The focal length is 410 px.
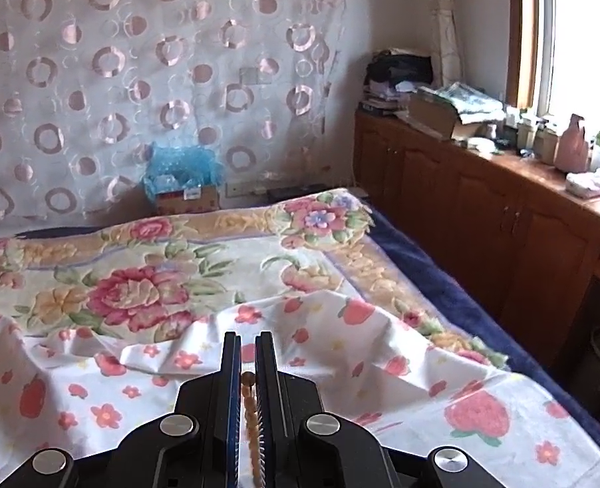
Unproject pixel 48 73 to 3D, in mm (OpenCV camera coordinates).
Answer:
(-1104, -775, 1465)

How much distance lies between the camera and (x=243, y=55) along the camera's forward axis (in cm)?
181.9

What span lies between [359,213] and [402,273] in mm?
322

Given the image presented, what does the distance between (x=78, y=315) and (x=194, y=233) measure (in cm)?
47.8

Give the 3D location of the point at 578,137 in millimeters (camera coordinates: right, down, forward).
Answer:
(1075, -394, 1259)

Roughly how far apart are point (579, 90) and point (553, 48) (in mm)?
241

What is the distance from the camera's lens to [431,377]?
0.658 meters

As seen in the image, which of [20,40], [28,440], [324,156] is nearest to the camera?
[28,440]

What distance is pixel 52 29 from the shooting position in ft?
4.536

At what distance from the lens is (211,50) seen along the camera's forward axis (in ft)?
5.763

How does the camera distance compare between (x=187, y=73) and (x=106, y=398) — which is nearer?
(x=106, y=398)

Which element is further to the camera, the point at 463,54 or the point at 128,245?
the point at 463,54

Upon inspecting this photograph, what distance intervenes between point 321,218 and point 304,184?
85.9 centimetres

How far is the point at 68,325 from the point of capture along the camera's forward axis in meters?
0.859

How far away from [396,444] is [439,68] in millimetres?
1976

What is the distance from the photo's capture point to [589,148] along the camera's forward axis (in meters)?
1.264

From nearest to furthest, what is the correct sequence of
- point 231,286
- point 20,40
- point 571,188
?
point 231,286
point 571,188
point 20,40

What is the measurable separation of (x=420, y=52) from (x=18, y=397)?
7.453 ft

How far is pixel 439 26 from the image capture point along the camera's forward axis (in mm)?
1782

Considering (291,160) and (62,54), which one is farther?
(291,160)

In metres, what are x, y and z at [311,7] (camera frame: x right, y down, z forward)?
(0.090, -1.184, 1.821)

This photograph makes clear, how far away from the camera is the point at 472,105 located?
1.573 m

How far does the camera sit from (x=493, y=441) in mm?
363
